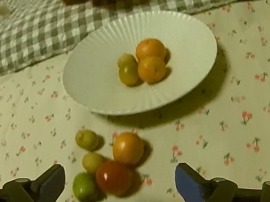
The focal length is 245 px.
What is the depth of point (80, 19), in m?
0.431
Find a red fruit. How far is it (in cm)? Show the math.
Pixel: (114, 178)
Edges: (96, 173), (132, 183)
Span in the image = sqrt((132 - 96)^2 + (183 - 173)^2) = 37 px
Physical span: about 3.6 cm
Distance = focal length * physical span / span in the image = 245 * 3.6 / 37 = 23.8 cm
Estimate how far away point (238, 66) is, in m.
0.283
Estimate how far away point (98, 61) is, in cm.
35.3
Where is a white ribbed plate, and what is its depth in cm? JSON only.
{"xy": [94, 80], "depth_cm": 33.0}
